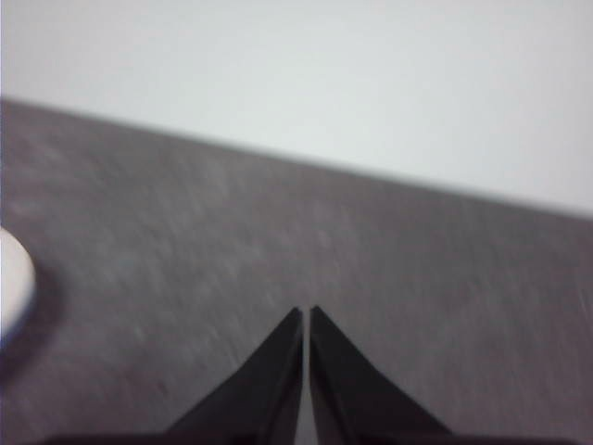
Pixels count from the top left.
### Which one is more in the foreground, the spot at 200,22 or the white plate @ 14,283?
white plate @ 14,283

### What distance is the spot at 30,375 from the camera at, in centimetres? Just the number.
26

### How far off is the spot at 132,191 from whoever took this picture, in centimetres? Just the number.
51

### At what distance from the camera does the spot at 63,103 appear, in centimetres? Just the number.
75

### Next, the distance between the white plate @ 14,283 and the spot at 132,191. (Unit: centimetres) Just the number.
23

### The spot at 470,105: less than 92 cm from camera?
yes

